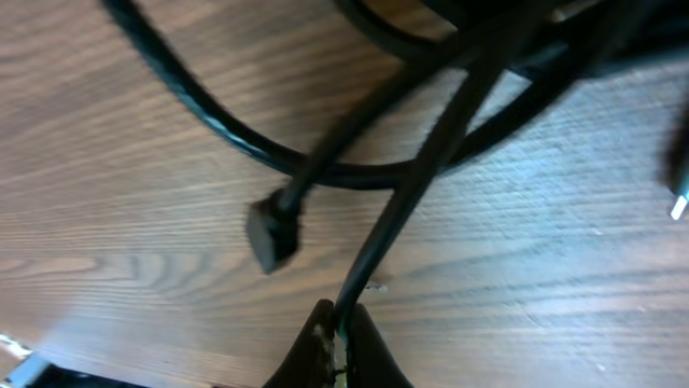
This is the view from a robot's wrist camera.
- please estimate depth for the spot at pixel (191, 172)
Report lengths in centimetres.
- 13.8 cm.
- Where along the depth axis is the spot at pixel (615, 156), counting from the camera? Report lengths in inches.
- About 3.4 in.
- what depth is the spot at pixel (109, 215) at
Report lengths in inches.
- 7.2 in, roughly.
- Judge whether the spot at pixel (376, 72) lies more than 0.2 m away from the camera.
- no
